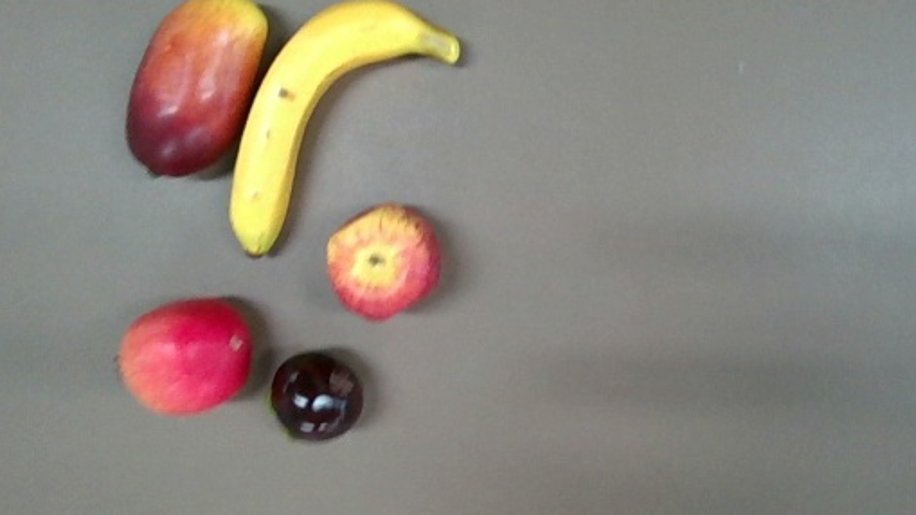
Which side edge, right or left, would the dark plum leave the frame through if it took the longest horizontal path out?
Right
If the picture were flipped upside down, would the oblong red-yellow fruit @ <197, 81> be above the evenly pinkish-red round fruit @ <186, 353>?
No
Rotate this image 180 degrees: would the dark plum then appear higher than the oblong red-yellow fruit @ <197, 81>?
Yes
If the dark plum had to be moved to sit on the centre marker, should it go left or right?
Right
